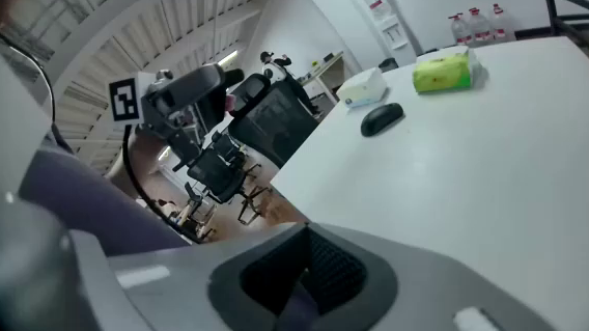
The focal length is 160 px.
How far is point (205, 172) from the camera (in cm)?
205.2
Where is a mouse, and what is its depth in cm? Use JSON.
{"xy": [382, 118], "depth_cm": 34.0}
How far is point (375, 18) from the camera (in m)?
1.71
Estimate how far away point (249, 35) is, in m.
3.96
